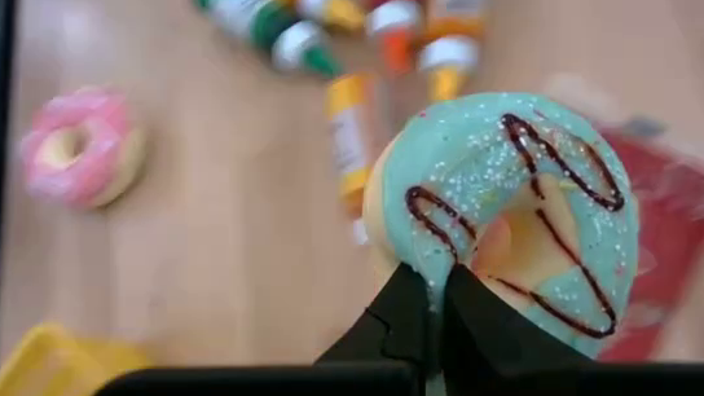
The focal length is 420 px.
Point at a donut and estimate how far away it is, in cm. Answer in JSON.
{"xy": [82, 144], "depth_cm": 27.2}
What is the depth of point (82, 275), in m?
0.280
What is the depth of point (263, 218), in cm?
26.3
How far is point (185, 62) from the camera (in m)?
0.301
